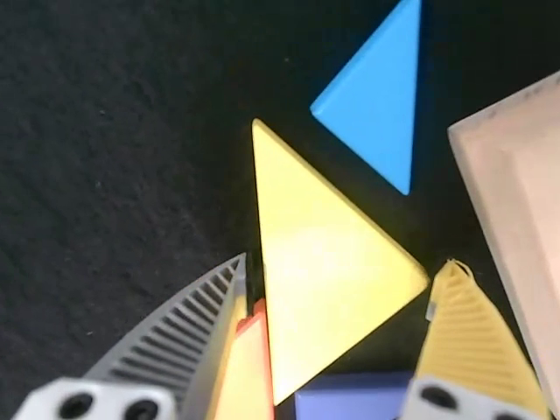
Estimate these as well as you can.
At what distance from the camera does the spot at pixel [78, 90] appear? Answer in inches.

3.8 in.

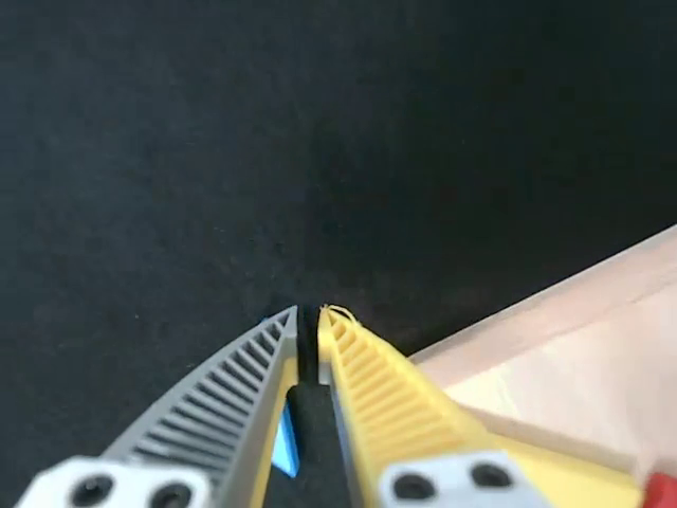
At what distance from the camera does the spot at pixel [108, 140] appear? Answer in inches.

5.3 in.

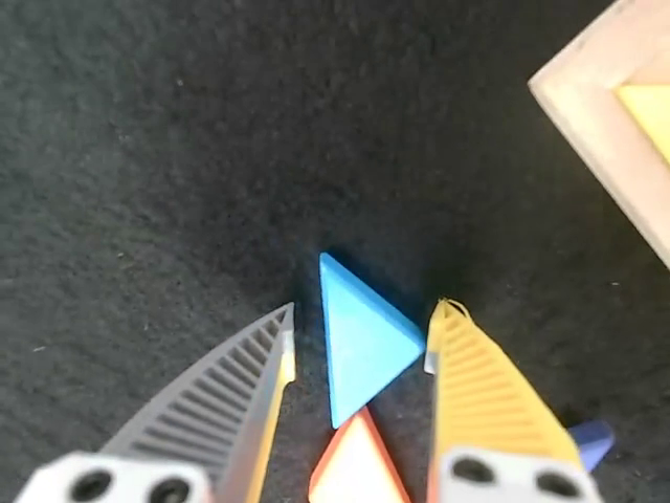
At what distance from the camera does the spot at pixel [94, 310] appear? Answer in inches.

4.6 in.

